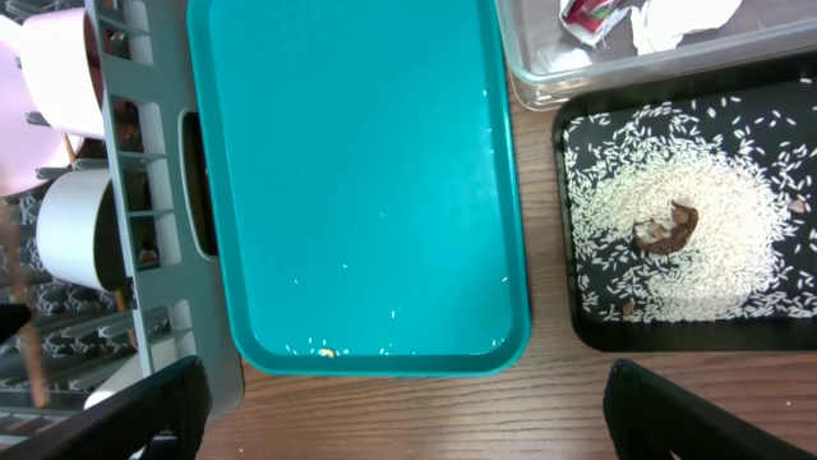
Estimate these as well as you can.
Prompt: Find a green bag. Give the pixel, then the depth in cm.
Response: I can't answer that: there isn't a green bag in the photo.

